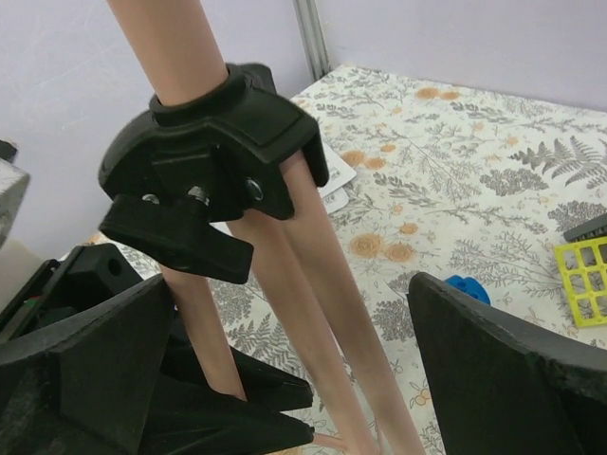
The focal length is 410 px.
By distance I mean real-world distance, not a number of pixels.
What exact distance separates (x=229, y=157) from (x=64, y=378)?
0.064m

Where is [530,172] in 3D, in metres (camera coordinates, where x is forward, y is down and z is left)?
(0.512, -0.067, -0.281)

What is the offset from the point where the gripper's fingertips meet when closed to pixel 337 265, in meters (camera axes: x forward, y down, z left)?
(-0.009, -0.007, -0.016)

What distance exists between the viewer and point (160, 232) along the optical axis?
10.7cm

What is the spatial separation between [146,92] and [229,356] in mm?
615

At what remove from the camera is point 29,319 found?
0.453 feet

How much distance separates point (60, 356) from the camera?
77 millimetres

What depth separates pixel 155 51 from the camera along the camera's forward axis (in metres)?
0.100

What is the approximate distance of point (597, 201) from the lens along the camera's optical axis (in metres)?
0.458

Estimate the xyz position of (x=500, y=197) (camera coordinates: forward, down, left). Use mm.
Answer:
(495, -36, -235)

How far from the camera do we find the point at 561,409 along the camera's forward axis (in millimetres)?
65

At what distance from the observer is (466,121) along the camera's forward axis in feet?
2.036

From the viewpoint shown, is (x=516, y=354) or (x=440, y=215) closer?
(x=516, y=354)

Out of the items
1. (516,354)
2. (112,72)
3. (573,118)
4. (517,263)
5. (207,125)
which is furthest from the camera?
(112,72)

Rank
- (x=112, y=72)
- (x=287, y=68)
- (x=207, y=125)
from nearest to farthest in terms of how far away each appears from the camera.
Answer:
(x=207, y=125), (x=112, y=72), (x=287, y=68)

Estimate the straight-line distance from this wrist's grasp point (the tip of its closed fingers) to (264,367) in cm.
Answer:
6.3

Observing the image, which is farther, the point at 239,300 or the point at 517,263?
the point at 239,300

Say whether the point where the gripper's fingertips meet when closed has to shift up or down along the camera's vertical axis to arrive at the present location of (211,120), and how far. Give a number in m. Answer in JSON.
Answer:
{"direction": "up", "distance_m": 0.048}

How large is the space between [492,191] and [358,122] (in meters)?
0.266

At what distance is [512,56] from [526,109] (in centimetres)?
8.1

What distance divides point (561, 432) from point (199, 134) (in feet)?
0.325

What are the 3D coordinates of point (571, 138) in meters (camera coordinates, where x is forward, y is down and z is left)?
(0.540, -0.116, -0.349)

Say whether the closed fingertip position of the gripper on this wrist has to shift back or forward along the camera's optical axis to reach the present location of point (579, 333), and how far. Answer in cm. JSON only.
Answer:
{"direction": "forward", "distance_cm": 21.1}

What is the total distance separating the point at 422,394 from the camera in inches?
13.93

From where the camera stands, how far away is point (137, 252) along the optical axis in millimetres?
579

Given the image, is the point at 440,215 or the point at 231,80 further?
the point at 440,215

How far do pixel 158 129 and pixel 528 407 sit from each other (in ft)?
0.351
